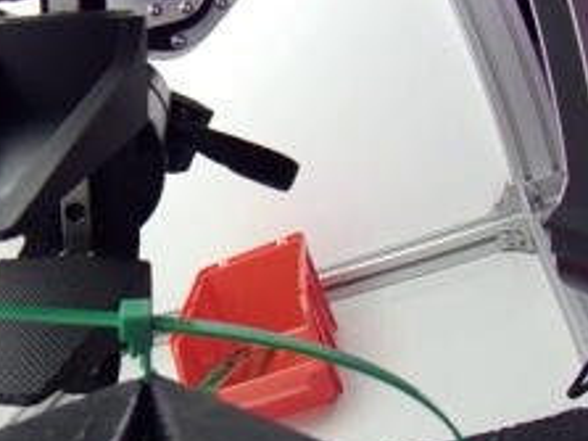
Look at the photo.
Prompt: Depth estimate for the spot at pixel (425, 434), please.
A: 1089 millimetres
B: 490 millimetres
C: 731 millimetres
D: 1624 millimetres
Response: B

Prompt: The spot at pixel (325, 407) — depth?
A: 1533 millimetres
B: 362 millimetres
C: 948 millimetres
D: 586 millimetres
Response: D

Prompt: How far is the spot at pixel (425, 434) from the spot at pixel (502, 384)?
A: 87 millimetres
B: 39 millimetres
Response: A

